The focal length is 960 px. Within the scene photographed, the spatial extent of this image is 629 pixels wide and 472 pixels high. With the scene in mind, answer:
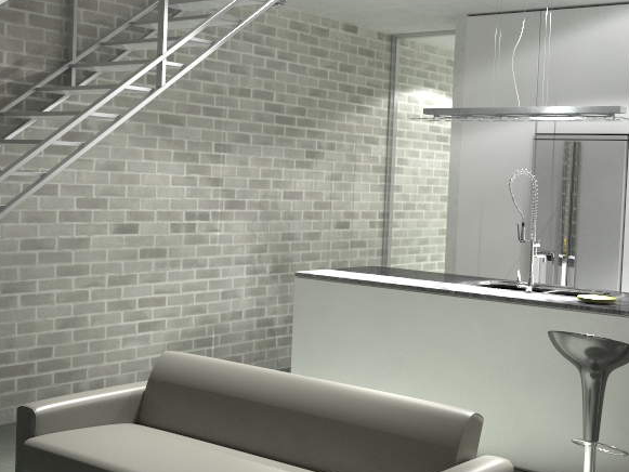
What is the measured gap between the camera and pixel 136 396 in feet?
15.7

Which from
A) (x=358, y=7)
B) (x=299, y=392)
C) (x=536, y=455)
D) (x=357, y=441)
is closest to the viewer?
(x=357, y=441)

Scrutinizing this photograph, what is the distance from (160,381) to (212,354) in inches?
107

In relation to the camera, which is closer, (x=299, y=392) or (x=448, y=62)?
(x=299, y=392)

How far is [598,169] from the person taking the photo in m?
6.99

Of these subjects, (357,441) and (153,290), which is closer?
(357,441)

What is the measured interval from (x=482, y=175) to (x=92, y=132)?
3.08 meters

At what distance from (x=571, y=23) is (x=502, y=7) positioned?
0.55 meters

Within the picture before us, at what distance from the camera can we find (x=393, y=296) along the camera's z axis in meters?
5.93

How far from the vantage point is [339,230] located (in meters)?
8.57

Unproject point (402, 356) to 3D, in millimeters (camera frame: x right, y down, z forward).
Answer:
(541, 743, 5902)

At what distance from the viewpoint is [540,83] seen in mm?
7319

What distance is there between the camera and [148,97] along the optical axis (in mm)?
5617

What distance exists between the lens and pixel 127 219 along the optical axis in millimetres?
6731

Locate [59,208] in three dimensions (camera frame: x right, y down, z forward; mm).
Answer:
(-1643, -180, 6303)

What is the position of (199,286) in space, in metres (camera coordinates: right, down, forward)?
(-0.86, 0.38, 7.31)

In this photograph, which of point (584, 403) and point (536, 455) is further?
point (536, 455)

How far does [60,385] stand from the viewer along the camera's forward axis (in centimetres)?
641

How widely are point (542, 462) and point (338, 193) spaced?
12.4 ft

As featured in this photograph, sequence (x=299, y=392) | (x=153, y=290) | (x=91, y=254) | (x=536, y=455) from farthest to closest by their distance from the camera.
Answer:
(x=153, y=290)
(x=91, y=254)
(x=536, y=455)
(x=299, y=392)

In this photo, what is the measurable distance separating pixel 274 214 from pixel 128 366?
1805 millimetres

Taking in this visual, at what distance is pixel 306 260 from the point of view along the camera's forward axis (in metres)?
8.26

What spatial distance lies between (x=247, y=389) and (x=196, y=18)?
2751 mm
